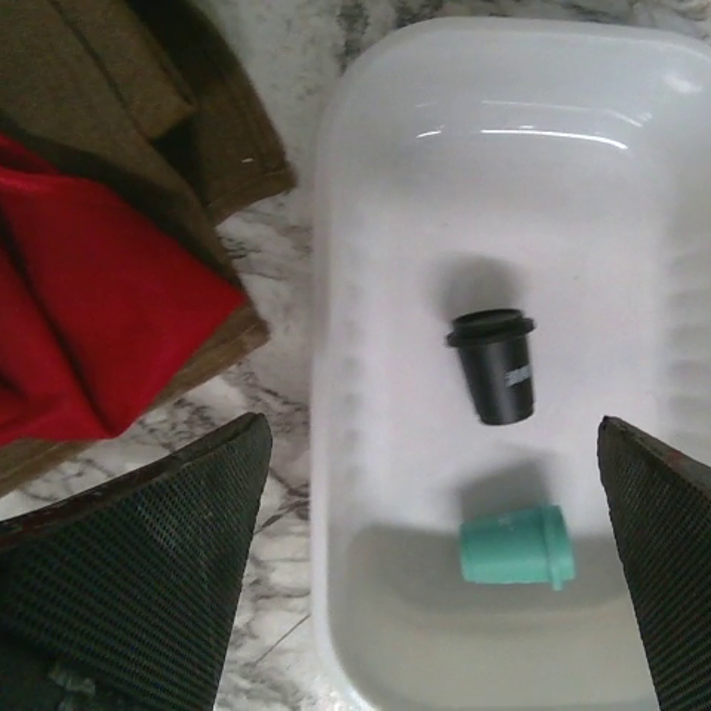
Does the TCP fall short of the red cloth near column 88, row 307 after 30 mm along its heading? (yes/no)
Yes
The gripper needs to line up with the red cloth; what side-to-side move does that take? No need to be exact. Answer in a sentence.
The off-center distance of the red cloth from the gripper centerline is 127 mm left.
